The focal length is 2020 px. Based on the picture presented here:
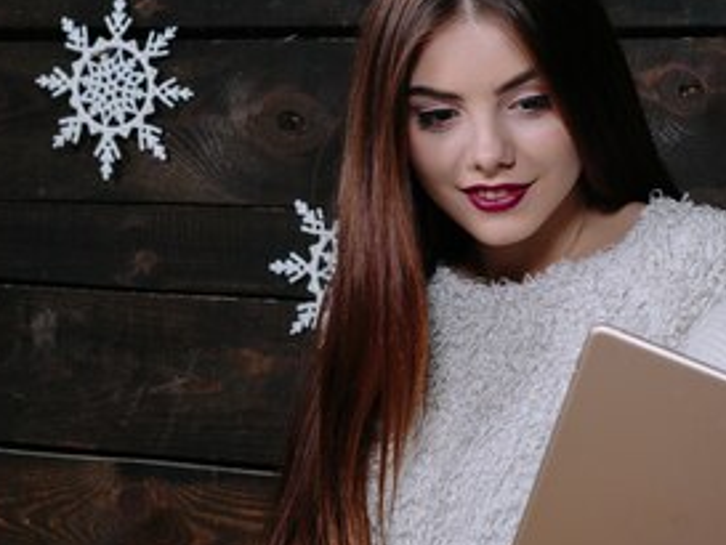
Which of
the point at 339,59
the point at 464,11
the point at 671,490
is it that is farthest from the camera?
the point at 339,59

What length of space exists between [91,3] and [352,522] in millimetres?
805

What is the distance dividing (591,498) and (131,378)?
115 centimetres

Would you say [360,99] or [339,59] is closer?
[360,99]

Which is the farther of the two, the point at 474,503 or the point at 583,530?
the point at 474,503

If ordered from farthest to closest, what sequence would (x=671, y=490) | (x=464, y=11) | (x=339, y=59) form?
(x=339, y=59), (x=464, y=11), (x=671, y=490)

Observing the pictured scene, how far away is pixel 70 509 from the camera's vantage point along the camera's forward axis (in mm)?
2253

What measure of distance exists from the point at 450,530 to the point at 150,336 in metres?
0.67

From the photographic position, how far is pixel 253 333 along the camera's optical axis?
7.04ft

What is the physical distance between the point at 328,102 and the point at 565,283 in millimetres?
527

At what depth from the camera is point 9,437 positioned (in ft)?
7.48

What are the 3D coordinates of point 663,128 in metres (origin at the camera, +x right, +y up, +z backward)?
(0.29, 0.14, -1.92)

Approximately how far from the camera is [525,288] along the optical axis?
65.3 inches

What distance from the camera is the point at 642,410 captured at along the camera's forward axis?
1.09 m

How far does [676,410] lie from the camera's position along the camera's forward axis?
1083mm

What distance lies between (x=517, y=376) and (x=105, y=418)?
716 mm

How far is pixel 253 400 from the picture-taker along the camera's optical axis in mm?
2151

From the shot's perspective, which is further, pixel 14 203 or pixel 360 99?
pixel 14 203

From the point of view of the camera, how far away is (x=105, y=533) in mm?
2236

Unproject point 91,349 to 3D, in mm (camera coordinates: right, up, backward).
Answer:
(-295, -84, -2229)

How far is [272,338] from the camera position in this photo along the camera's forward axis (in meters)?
2.14

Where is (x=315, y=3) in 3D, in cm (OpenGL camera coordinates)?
(-5, 28, -209)

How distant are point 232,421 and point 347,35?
1.40 ft
